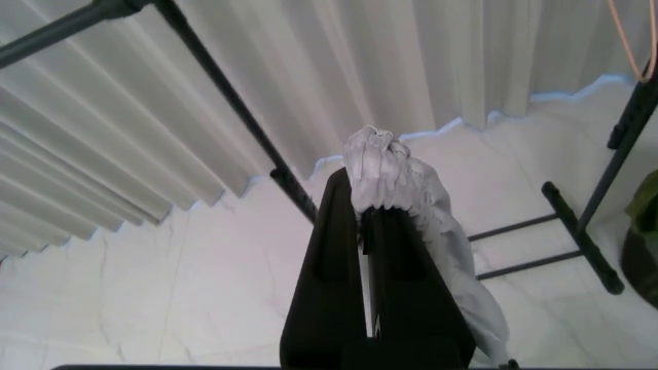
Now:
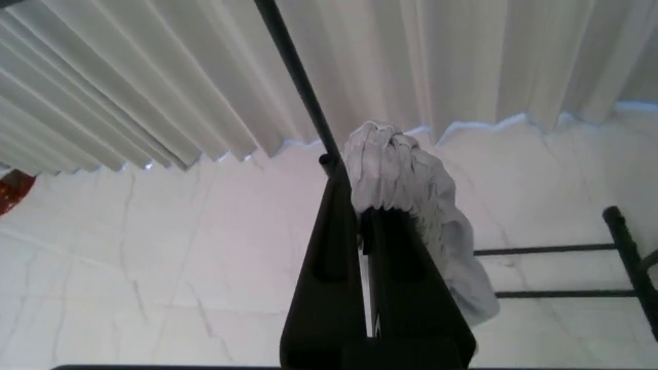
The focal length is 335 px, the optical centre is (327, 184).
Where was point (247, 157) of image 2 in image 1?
[217, 201]
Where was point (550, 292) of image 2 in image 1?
[511, 268]
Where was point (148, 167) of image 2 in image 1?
[120, 229]
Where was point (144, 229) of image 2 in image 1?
[123, 291]
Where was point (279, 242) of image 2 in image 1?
[258, 275]
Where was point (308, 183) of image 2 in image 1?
[279, 214]
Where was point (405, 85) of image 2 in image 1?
[349, 109]
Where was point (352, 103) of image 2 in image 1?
[305, 133]
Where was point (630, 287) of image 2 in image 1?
[576, 248]
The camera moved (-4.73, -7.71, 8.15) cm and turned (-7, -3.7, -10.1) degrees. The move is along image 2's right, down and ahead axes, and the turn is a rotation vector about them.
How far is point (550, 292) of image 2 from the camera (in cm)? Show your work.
Match in image 1: (511, 268)
Lens distortion: small
Corrected for the turn = (511, 268) rotated by (7, 3.7, 10.1) degrees = (520, 261)
Disparity in y = 261 − 292 = -31 px
Pixels from centre = 261 − 184 = 77 px
Depth = (focal length × move down − pixels from centre × move ahead) ÷ disparity = (335 × (-7.71) − 77 × 8.15) ÷ (-31) = (-2582.85 − 627.55) ÷ (-31) = -3210.4 ÷ (-31) = 103.6 cm
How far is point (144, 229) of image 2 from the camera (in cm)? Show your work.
Match in image 1: (123, 291)
Lens distortion: small
Corrected for the turn = (123, 291) rotated by (7, 3.7, 10.1) degrees = (145, 212)
Disparity in y = 212 − 229 = -17 px
Pixels from centre = 212 − 184 = 28 px
Depth = (focal length × move down − pixels from centre × move ahead) ÷ disparity = (335 × (-7.71) − 28 × 8.15) ÷ (-17) = (-2582.85 − 228.2) ÷ (-17) = -2811.05 ÷ (-17) = 165.4 cm
